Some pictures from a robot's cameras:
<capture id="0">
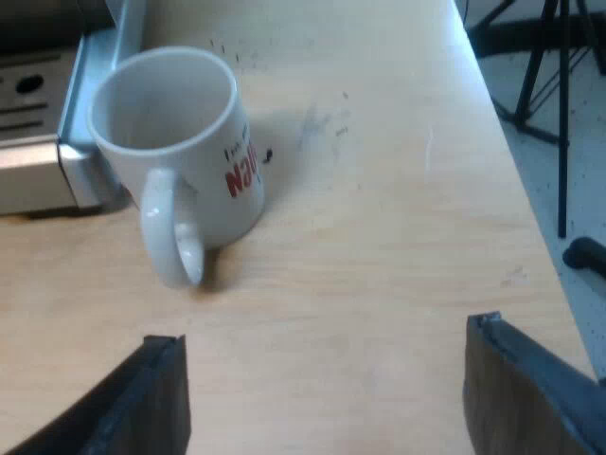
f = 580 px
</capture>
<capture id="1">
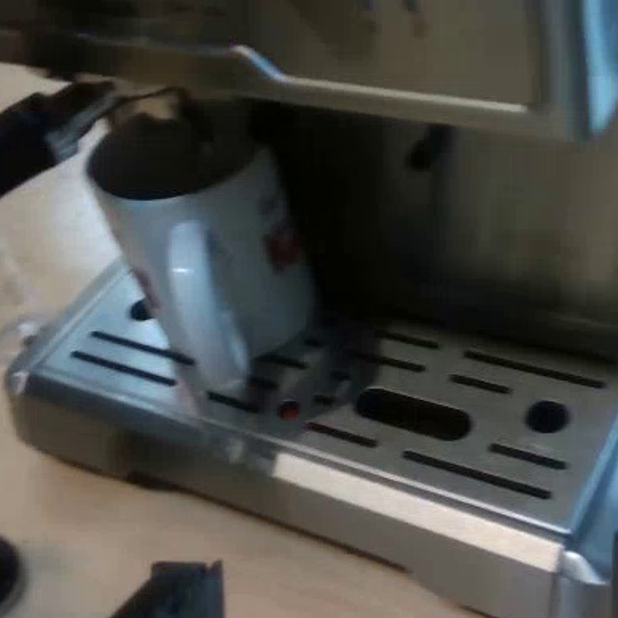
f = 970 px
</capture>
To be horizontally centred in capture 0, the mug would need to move right.
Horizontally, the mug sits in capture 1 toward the left.
